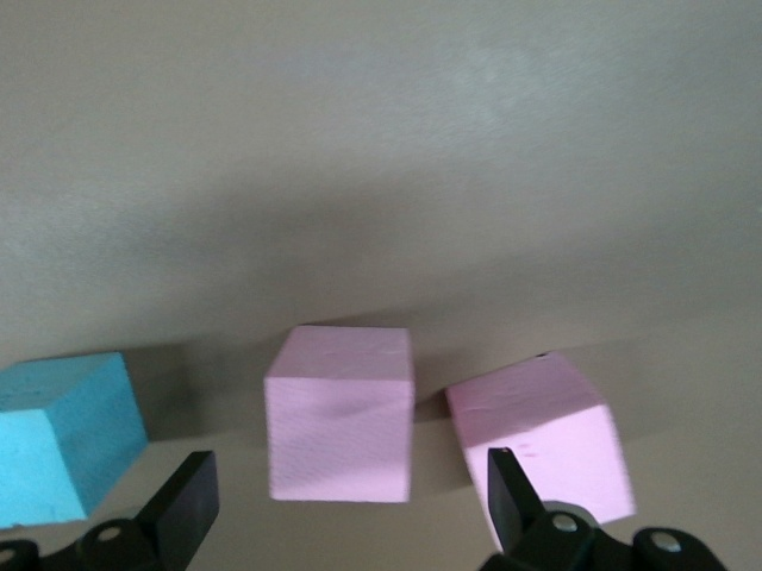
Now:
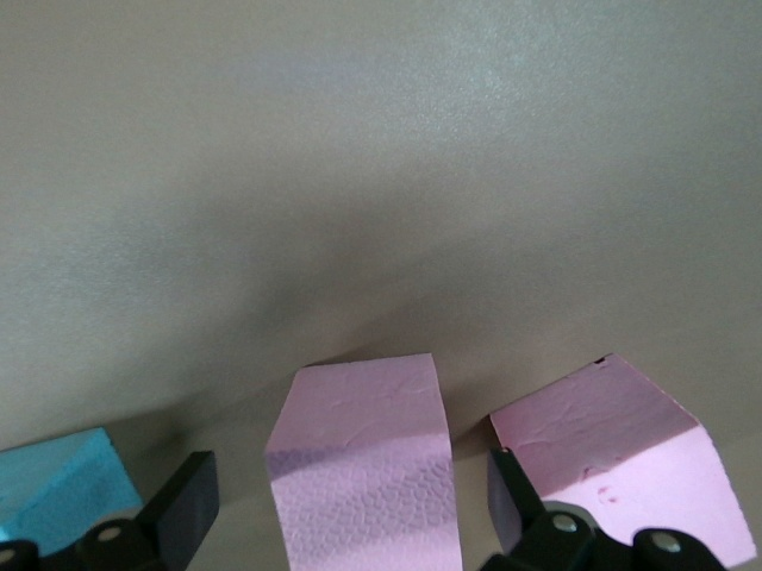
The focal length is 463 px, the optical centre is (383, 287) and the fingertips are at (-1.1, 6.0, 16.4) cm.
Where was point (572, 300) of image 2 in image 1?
[527, 301]
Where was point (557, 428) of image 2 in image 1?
[499, 400]
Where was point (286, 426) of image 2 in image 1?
[282, 363]
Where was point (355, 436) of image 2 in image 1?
[339, 375]
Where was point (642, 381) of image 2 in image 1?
[570, 371]
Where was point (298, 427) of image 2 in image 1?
[292, 365]
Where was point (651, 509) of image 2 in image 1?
[559, 466]
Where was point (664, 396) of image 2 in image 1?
[585, 383]
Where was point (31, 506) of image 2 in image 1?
[64, 400]
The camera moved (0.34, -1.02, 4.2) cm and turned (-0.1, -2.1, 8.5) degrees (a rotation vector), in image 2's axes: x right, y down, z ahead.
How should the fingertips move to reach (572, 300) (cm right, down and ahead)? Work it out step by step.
Same point in image 1: (527, 301)
Lens distortion: small
Corrected for the turn = (527, 301) rotated by (0.1, 2.1, -8.5) degrees = (546, 277)
Disparity in x = 546 − 572 = -26 px
Pixels from centre = 546 − 383 = 163 px
Depth = (focal length × move right − pixels from centre × move ahead) ÷ disparity = (463 × 0.34 − 163 × 4.2) ÷ (-26) = (157.42 − 684.6) ÷ (-26) = -527.18 ÷ (-26) = 20.3 cm
Right of the camera = (x − centre x) × depth ÷ focal length = (572 − 383) × 20.3 ÷ 463 = 8.3 cm
Down from the camera = (y − centre y) × depth ÷ focal length = (300 − 287) × 20.3 ÷ 463 = 0.6 cm
Offset = (right, down, depth) − fingertips = (8.3, 0.6, 20.3) − (-1.1, 6.0, 16.4) = (9.4, -5.4, 3.9) cm
Is that point where the fingertips would close? no
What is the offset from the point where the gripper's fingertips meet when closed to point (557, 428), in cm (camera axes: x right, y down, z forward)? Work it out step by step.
Same point in image 1: (499, 400)
Lens distortion: small
Corrected for the turn = (499, 400) rotated by (0.1, 2.1, -8.5) degrees = (533, 381)
Disparity in y = 381 − 428 = -47 px
Pixels from centre = 381 − 287 = 94 px
Depth = (focal length × move down − pixels from centre × move ahead) ÷ disparity = (463 × (-1.02) − 94 × 4.2) ÷ (-47) = (-472.26 − 394.8) ÷ (-47) = -867.06 ÷ (-47) = 18.4 cm
Right of the camera = (x − centre x) × depth ÷ focal length = (557 − 383) × 18.4 ÷ 463 = 6.9 cm
Down from the camera = (y − centre y) × depth ÷ focal length = (428 − 287) × 18.4 ÷ 463 = 5.6 cm
Offset = (right, down, depth) − fingertips = (6.9, 5.6, 18.4) − (-1.1, 6.0, 16.4) = (8.0, -0.4, 2.0) cm
Is that point where the fingertips would close? no
